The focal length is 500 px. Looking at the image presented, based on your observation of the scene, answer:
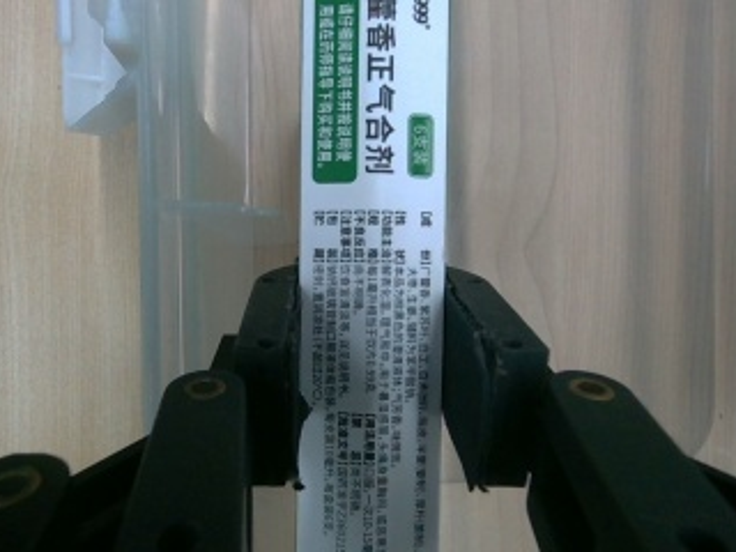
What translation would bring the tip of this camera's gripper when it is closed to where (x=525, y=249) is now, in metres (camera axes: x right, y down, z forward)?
(0.060, -0.016, 0.081)

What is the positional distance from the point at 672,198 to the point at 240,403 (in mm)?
194

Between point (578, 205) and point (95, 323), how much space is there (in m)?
0.186

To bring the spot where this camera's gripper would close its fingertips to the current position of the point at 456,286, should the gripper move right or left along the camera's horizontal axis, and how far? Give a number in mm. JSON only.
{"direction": "right", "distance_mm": 18}

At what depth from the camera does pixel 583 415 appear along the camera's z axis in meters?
0.066

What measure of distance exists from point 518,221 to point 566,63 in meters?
0.063

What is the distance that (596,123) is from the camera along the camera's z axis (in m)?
0.196

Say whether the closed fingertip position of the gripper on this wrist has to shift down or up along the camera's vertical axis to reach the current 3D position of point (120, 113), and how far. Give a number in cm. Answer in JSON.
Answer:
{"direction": "up", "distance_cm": 4.5}

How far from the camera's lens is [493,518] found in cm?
19.3

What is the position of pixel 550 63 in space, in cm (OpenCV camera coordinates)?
(6.8, -8.0, 19.4)

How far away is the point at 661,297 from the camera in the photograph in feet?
0.652

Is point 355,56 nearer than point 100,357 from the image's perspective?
Yes

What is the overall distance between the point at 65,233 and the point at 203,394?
14.5 centimetres

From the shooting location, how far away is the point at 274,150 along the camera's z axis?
0.603 feet

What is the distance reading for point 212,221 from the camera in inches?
7.14

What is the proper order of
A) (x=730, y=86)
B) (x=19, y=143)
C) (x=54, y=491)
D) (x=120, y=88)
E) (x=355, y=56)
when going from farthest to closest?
(x=730, y=86), (x=19, y=143), (x=120, y=88), (x=355, y=56), (x=54, y=491)

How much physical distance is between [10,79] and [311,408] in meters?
0.177

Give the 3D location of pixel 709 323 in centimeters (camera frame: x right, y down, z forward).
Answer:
(12.9, 1.8, 20.1)

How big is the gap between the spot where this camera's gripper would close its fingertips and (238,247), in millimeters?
86

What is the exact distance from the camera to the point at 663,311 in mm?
199

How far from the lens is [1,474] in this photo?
0.176ft

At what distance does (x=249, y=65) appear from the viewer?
7.19 inches

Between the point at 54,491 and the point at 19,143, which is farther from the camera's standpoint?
the point at 19,143

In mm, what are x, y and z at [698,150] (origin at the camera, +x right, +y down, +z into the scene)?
(124, -48, 200)

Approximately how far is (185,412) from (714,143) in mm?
218

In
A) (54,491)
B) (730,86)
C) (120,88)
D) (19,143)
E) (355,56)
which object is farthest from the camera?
(730,86)

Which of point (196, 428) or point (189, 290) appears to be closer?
point (196, 428)
